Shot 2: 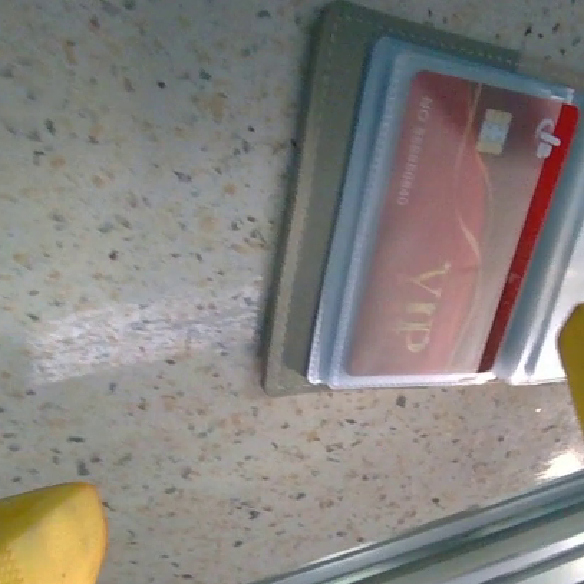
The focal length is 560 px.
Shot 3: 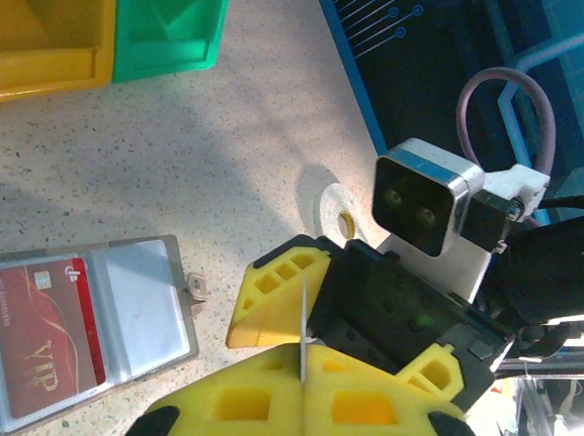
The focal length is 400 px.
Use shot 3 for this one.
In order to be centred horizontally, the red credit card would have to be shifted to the right.
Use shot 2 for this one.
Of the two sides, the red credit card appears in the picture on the right.
